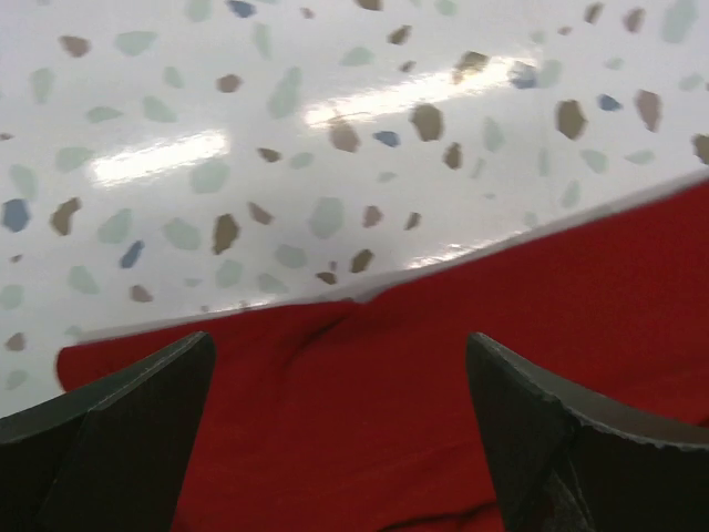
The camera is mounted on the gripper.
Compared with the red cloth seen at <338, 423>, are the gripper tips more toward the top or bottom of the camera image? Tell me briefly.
The gripper tips are nearer the top of the camera image than the red cloth seen at <338, 423>.
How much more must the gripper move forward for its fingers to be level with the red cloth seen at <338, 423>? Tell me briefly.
Approx. 1.2 centimetres.
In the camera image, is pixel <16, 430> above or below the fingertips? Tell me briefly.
In the camera image, pixel <16, 430> is below the fingertips.
